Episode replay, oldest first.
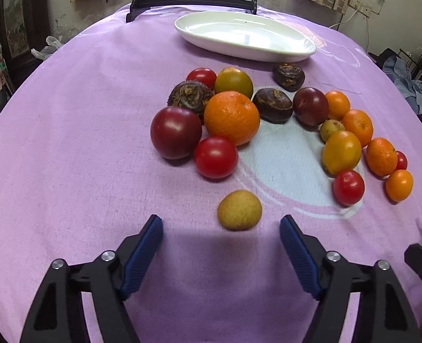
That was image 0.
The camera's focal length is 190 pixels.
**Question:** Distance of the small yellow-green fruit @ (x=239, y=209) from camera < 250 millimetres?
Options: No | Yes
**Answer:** Yes

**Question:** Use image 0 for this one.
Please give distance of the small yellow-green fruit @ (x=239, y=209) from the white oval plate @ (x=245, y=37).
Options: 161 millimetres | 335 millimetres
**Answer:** 335 millimetres

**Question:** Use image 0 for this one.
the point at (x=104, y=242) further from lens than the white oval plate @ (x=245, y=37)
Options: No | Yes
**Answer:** No

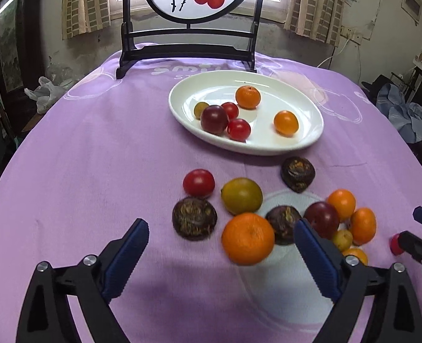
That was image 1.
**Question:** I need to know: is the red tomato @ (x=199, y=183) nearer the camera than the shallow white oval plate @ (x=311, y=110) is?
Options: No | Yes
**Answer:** Yes

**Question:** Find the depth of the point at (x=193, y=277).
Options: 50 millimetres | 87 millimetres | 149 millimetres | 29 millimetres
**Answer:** 149 millimetres

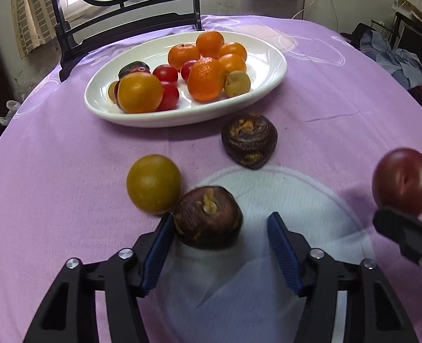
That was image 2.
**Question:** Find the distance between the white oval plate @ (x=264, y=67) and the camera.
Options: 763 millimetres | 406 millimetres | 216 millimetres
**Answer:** 216 millimetres

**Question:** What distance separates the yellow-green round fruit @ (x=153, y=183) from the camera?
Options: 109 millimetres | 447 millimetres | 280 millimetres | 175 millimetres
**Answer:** 109 millimetres

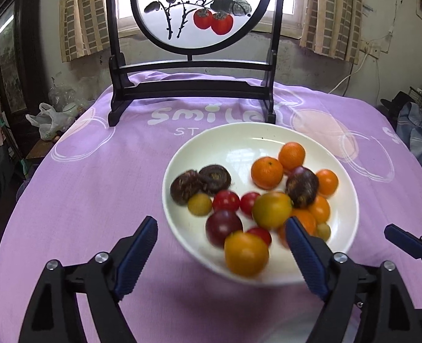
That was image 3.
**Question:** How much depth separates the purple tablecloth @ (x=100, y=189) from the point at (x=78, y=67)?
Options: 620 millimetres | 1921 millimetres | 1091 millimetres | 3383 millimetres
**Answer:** 620 millimetres

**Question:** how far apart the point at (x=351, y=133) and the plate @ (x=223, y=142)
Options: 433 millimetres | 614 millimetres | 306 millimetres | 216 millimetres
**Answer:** 306 millimetres

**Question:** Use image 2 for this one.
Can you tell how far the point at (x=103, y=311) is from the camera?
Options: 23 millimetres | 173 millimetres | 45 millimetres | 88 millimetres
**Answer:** 88 millimetres

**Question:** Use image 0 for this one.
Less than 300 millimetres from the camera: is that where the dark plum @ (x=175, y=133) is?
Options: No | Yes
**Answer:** Yes

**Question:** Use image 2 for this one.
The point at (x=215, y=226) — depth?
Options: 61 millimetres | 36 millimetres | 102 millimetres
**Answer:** 102 millimetres

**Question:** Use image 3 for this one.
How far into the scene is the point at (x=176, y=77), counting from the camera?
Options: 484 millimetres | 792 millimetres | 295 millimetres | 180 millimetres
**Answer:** 484 millimetres

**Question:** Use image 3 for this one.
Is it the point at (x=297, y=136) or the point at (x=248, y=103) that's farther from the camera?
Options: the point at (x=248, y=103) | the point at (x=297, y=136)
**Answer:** the point at (x=248, y=103)

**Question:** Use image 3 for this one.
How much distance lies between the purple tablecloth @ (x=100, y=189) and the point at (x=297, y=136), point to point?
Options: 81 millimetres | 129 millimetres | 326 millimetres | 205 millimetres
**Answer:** 326 millimetres

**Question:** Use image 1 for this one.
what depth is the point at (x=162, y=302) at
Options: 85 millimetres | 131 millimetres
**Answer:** 131 millimetres

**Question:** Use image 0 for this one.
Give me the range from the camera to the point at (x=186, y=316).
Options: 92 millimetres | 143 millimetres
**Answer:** 92 millimetres

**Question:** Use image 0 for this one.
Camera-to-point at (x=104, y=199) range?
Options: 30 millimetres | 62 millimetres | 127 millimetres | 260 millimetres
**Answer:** 127 millimetres

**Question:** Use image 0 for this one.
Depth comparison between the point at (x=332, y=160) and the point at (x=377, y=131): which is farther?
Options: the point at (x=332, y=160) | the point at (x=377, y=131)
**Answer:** the point at (x=377, y=131)

